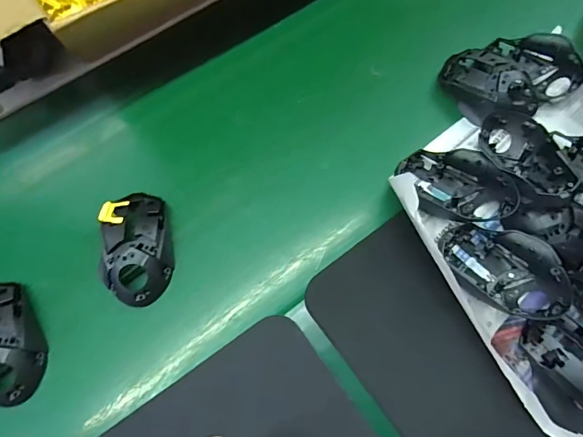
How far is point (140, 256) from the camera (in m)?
0.387
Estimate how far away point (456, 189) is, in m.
0.387
